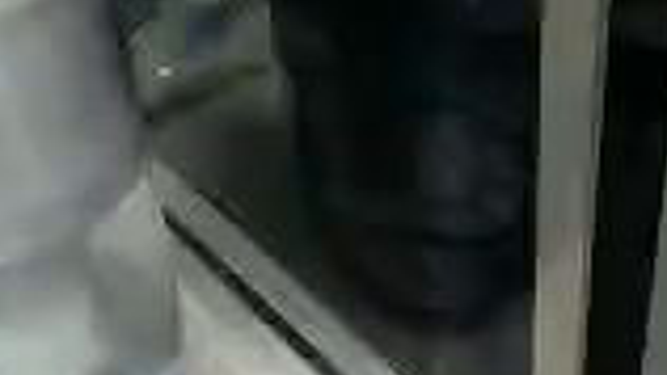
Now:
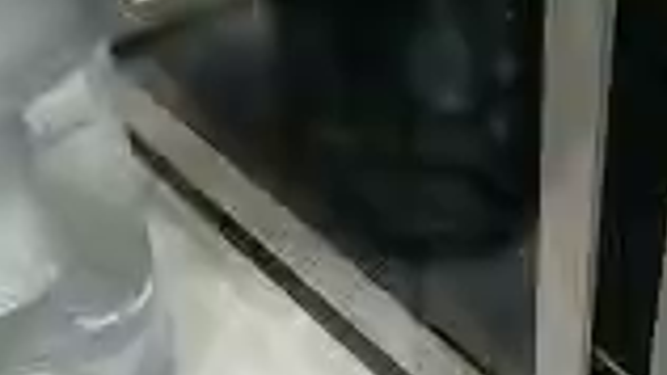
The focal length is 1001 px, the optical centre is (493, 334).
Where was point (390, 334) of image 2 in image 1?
out of view
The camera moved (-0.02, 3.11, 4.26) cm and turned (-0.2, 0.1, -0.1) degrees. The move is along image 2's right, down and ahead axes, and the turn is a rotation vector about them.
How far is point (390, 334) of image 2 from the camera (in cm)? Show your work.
Match in image 1: out of view, so can't triangulate
Estimated depth ~ 39.3 cm
